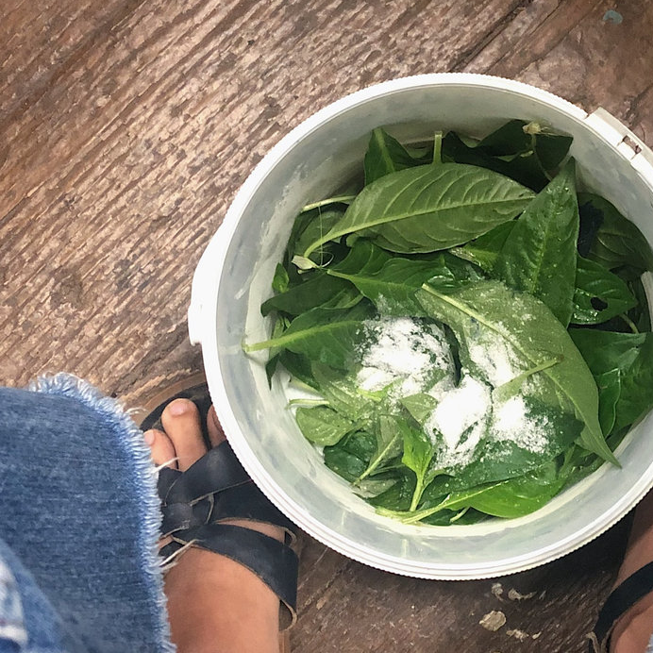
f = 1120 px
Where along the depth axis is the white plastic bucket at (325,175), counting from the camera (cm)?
approximately 51.4cm

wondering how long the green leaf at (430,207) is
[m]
approximately 0.102m

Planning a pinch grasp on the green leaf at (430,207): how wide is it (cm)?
approximately 3.7cm

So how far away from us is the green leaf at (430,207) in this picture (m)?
approximately 0.502m

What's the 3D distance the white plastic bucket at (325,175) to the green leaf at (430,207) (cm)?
approximately 5.3cm

